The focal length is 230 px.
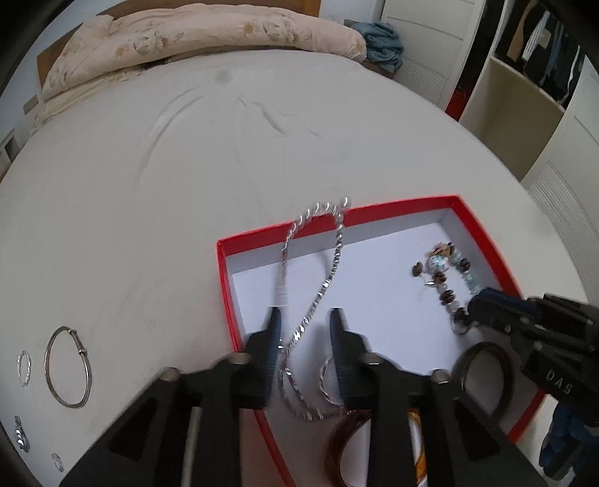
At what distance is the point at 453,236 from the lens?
0.19 meters

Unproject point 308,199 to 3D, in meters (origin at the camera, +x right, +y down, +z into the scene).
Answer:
(0.003, -0.049, 0.200)

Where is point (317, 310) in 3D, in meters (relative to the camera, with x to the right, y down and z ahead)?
(0.008, 0.035, 0.144)

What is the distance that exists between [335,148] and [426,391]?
10.17 inches

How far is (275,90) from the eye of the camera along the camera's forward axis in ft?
1.17

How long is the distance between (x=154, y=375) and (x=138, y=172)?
0.21 meters

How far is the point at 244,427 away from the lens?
0.337 feet

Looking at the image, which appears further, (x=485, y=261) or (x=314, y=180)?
(x=314, y=180)

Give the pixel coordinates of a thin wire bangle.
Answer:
[67, 367]

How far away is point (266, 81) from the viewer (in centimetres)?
38.8

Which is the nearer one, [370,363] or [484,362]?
[370,363]

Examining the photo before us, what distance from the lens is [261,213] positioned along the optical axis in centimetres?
18.5

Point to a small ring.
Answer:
[23,368]

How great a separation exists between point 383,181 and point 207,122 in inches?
9.72

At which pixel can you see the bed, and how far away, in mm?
[149,187], 189 mm

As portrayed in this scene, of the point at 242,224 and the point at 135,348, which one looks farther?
the point at 242,224

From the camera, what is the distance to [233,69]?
0.45 metres

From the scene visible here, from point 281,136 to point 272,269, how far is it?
18.4 cm

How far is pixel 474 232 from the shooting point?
0.17m

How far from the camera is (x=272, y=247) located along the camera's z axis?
144 mm

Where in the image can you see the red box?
[224, 284]
